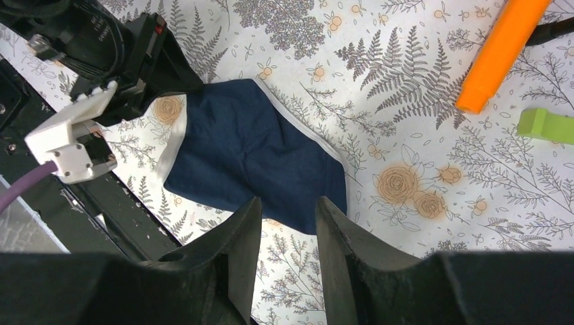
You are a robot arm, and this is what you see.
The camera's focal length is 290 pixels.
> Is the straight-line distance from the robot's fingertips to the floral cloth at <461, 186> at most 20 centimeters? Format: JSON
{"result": false}
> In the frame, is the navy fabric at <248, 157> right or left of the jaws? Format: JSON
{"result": "left"}
